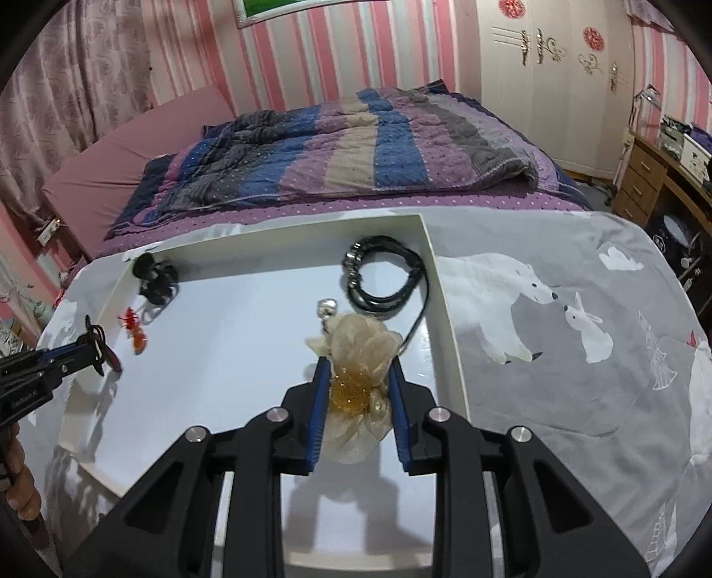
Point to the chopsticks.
I don't see the chopsticks anywhere in the frame.

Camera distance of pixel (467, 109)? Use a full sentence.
From the viewpoint of this photo, pixel (467, 109) is 1333 mm away.

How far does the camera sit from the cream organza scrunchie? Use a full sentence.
Measured from the camera, the cream organza scrunchie is 115 mm away.

